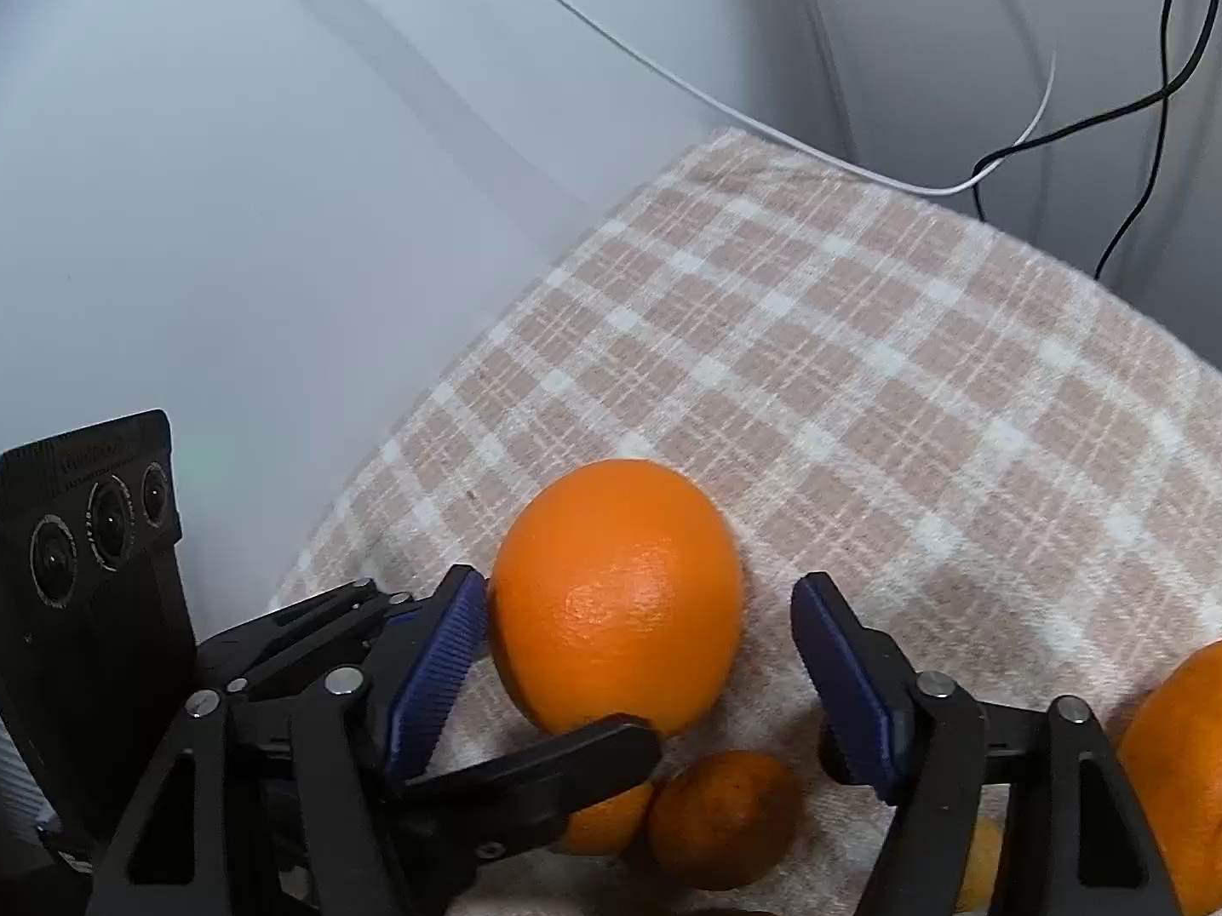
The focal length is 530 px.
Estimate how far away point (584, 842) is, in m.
0.093
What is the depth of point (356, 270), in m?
0.201
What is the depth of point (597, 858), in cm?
10.6
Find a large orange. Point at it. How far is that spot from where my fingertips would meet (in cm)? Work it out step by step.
Where the fingertips would meet: pixel (638, 586), depth ≈ 12.9 cm
Large orange: pixel (618, 578), depth ≈ 9.3 cm
Forward = object depth - fingertip depth = 9.3 - 12.9 = -3.6 cm
Right of the fingertips ≈ -0.4 cm
Down from the fingertips ≈ -1.2 cm
Distance = √(forward² + right² + down²) = √((-3.6)² + (-0.4)² + (-1.2)²) = 3.8 cm
